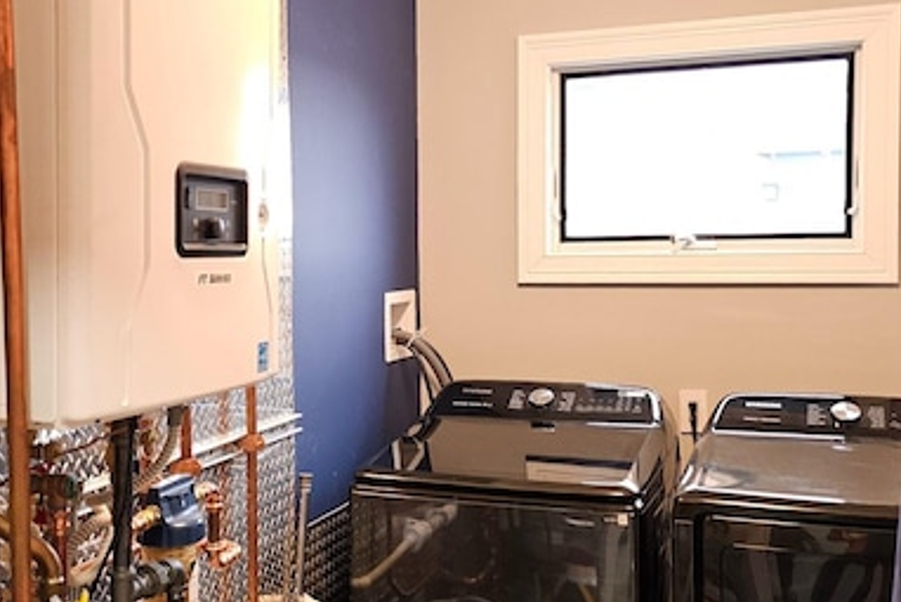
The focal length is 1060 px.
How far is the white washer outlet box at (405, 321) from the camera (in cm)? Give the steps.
Opposite edges: (400, 289), (400, 360)
Actual size ≈ 17.8 cm
Size in pixels = 360 − 289 = 71 px
Depth = focal length × actual size ÷ size in pixels = 1060 × 17.8 ÷ 71 = 265.7 cm
